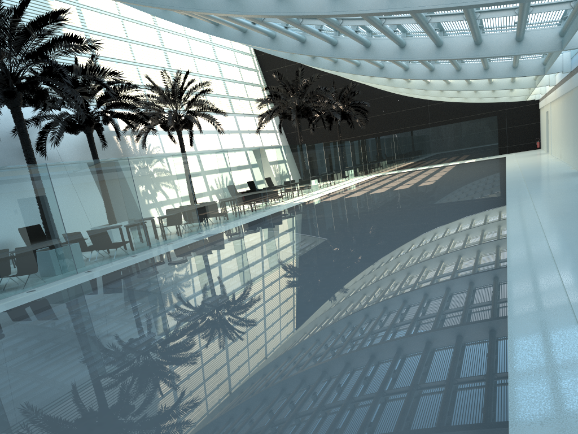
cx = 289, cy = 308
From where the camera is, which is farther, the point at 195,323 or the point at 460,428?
the point at 195,323

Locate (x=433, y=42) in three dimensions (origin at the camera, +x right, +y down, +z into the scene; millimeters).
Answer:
(3636, -6673, 12359)

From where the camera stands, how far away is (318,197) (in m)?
24.5

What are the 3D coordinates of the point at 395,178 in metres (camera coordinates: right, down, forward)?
(6.27, -7.64, 29.00)

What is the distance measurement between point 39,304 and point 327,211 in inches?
420

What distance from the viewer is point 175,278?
9665 millimetres

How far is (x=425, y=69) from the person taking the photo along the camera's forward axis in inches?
731

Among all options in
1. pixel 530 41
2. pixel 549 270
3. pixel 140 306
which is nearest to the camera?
pixel 549 270

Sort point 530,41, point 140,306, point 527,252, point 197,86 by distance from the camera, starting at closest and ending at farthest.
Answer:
1. point 527,252
2. point 140,306
3. point 530,41
4. point 197,86

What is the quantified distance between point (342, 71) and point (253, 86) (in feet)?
65.5

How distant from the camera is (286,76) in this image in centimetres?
3911

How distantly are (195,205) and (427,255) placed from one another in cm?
1064

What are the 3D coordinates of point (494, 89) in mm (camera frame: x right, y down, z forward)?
(9642, -10311, 23126)

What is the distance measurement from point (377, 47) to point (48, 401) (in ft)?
42.0

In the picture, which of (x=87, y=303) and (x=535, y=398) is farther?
(x=87, y=303)

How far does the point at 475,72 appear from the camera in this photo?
18.0 metres

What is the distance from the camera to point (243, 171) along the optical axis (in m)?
19.9

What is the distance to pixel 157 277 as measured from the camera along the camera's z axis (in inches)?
398

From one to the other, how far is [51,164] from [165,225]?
166 inches

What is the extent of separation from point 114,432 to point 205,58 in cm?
3349

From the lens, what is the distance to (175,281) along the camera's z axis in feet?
30.8

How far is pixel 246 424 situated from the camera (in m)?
3.58
